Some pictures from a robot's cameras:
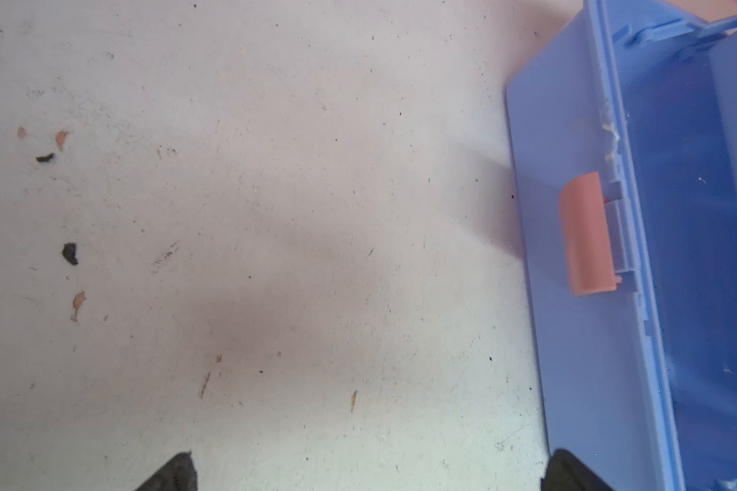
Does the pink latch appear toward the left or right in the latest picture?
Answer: Right
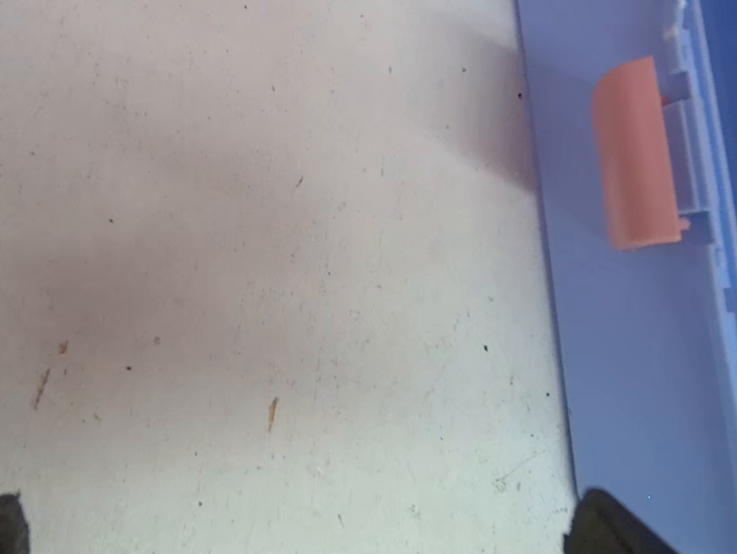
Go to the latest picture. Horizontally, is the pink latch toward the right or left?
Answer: Right
